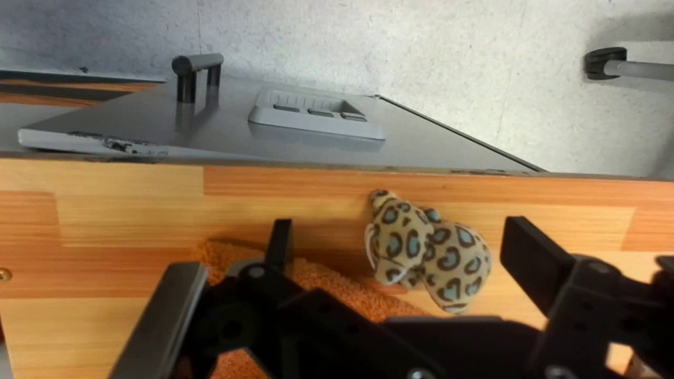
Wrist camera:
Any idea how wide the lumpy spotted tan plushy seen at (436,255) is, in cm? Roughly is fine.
I'd put it at 4 cm.
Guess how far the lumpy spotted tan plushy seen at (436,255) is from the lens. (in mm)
It's about 187 mm away.
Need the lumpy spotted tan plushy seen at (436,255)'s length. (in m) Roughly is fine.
About 0.06 m, I think.
